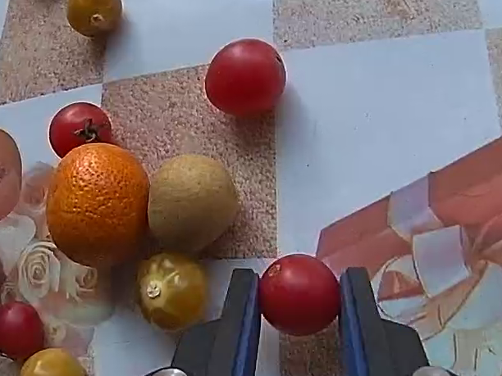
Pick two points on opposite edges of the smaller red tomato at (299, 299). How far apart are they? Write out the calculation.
Real span ~ 2.0 cm
Edges: (296, 253), (302, 336)
Span in pixels = sqrt((302 - 296)**2 + (336 - 253)**2) = 83 px
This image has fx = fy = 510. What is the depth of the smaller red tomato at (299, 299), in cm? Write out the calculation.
Depth = focal length * real span / span in pixels = 510 * 2.0 / 83 = 12.3 cm
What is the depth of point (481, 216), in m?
0.131
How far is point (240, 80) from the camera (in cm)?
13.9
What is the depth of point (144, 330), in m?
0.149
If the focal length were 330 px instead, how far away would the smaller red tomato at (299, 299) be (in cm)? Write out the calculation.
Depth = focal length * real span / span in pixels = 330 * 2.0 / 83 = 8.0 cm
